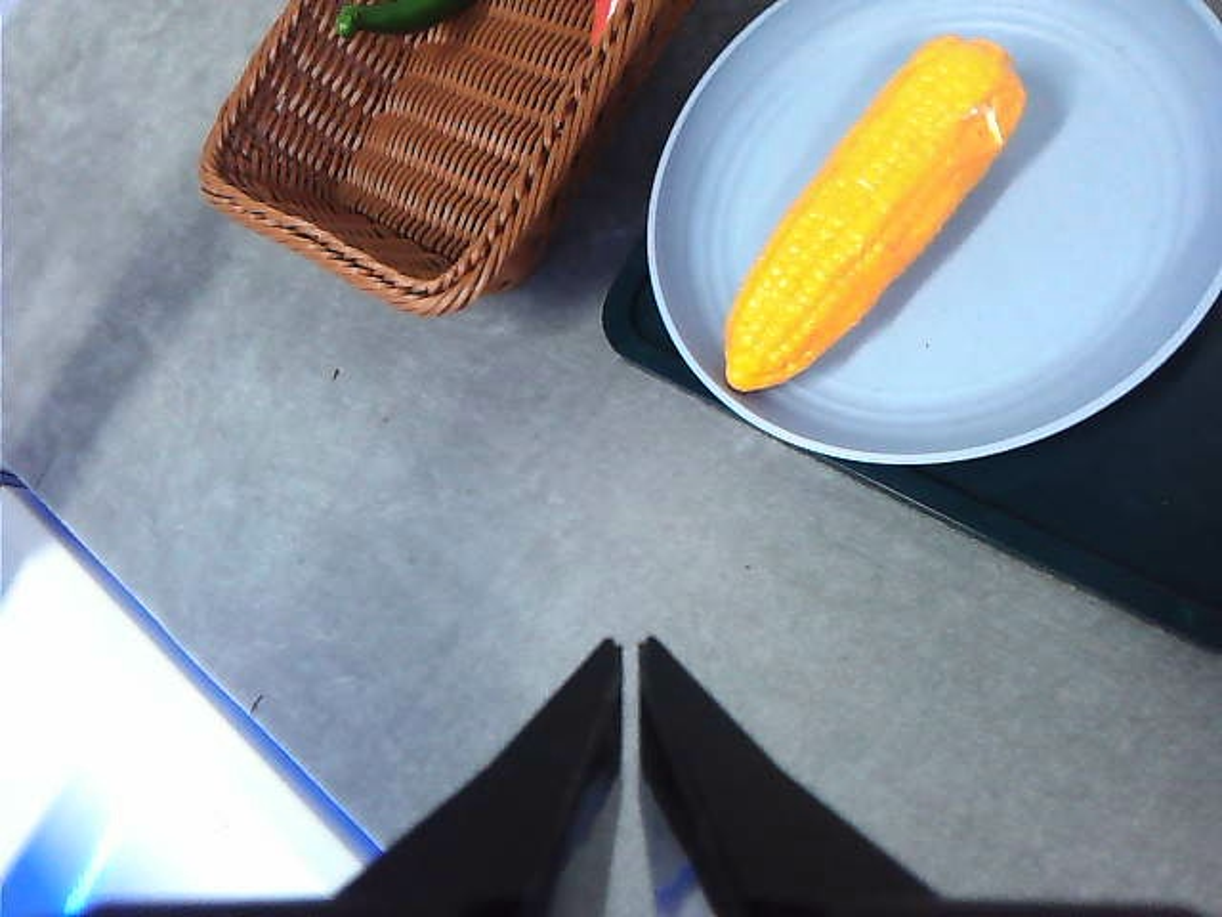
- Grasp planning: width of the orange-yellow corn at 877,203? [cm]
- Close to 4.3 centimetres.
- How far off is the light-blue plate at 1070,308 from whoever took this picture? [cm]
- Estimated at 28.7 centimetres.
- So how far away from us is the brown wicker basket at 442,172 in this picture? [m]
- Roughly 0.411 metres from the viewpoint.
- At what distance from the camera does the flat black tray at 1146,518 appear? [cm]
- It's 26.6 centimetres away.
